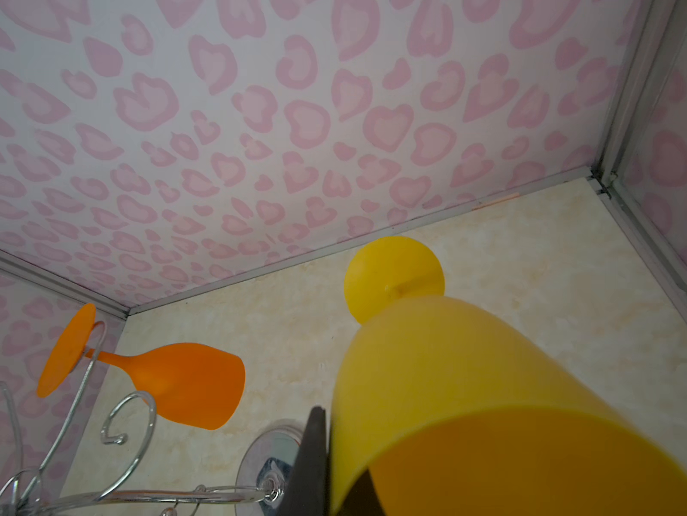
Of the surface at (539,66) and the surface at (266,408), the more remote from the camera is the surface at (266,408).
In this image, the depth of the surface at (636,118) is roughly 41 cm.
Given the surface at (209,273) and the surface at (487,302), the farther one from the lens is the surface at (209,273).
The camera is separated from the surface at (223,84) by 38 cm.
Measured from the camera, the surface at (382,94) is 40 cm away.
